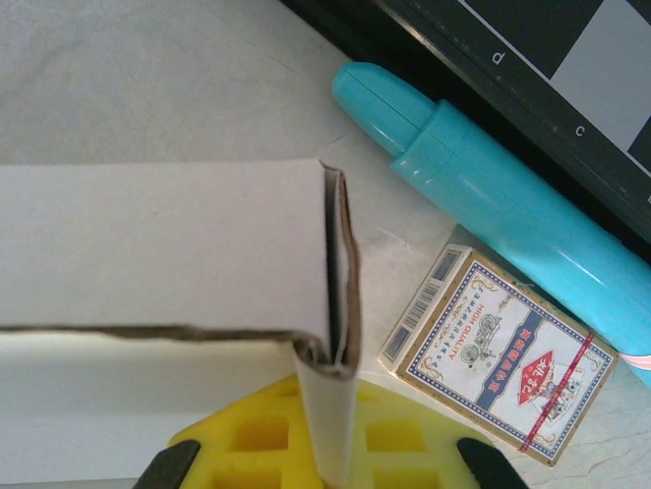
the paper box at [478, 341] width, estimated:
5.8 centimeters
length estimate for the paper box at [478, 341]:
9.0 centimeters
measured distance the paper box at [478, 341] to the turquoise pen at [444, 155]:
7.6 centimeters
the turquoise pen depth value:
14.2 centimeters
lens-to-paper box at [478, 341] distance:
16.1 centimeters
